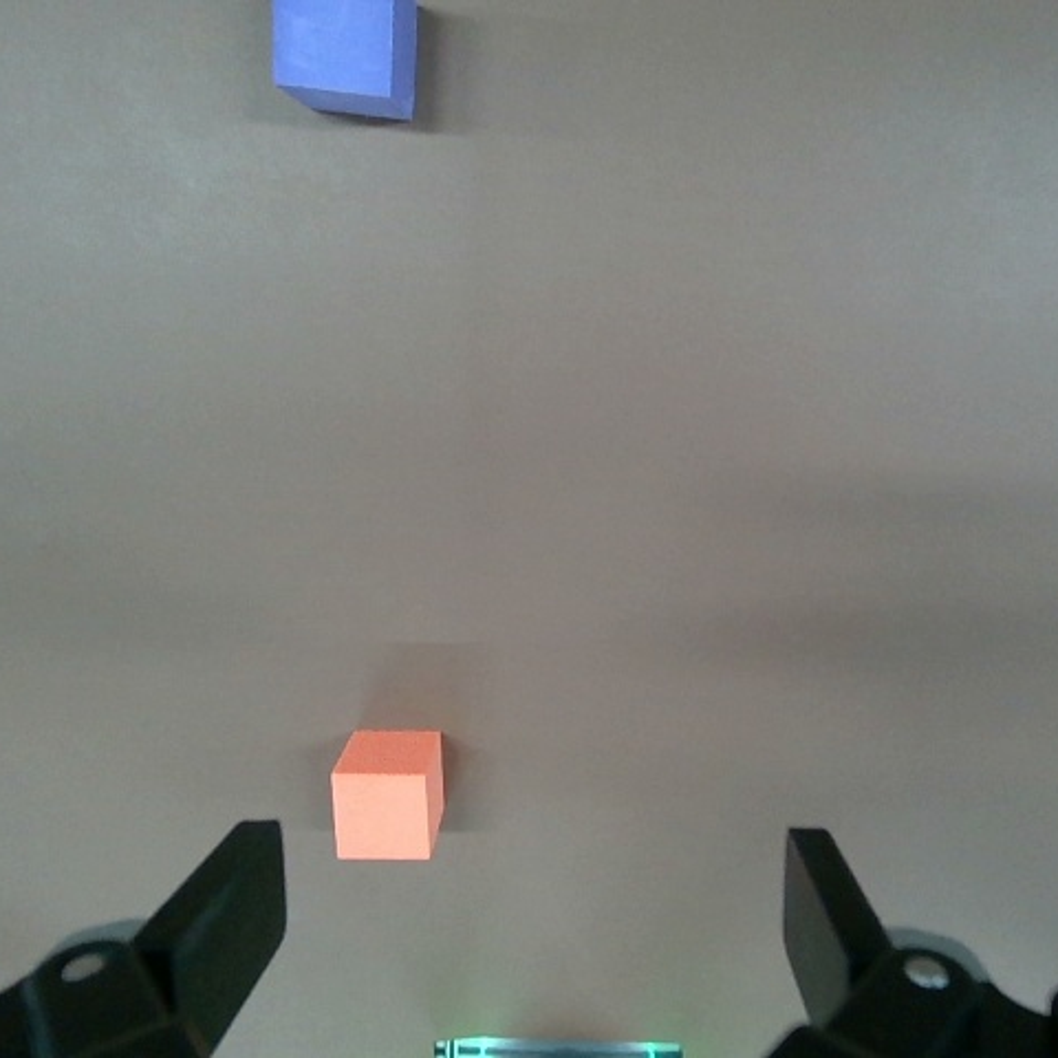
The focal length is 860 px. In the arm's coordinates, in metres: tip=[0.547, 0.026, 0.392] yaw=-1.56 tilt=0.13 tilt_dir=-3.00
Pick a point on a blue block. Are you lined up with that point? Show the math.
Blue block: pixel (344, 54)
Going straight down, the gripper lands at: (563, 473)
Offset right in the image ≈ -0.104 m
Offset up in the image ≈ 0.227 m
Image right, in the arm's axes = (cos(yaw), sin(yaw)) = (cos(-1.56), sin(-1.56)) = (0.011, -1.000)
Image up, in the arm's axes = (-sin(yaw), cos(yaw)) = (1.000, 0.011)
Move = offset right × image right + offset up × image up = -0.104 × (0.011, -1.000) + 0.227 × (1.000, 0.011) = (0.226, 0.106) m
Goal = tip + move = (0.547, 0.026) + (0.226, 0.106) = (0.773, 0.132) m
Length of the move = √(0.226² + 0.106²) = 0.250 m
Lined up (within 0.02 m)? 0.250 ≥ 0.02, so no
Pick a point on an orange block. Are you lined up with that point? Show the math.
Orange block: pixel (389, 794)
Going straight down, the gripper lands at: (563, 473)
Offset right in the image ≈ -0.115 m
Offset up in the image ≈ -0.196 m
Image right, in the arm's axes = (cos(yaw), sin(yaw)) = (cos(-1.56), sin(-1.56)) = (0.011, -1.000)
Image up, in the arm's axes = (-sin(yaw), cos(yaw)) = (1.000, 0.011)
Move = offset right × image right + offset up × image up = -0.115 × (0.011, -1.000) + (-0.196) × (1.000, 0.011) = (-0.197, 0.113) m
Goal = tip + move = (0.547, 0.026) + (-0.197, 0.113) = (0.350, 0.139) m
Length of the move = √((-0.197)² + 0.113²) = 0.227 m
Lined up (within 0.02 m)? 0.227 ≥ 0.02, so no
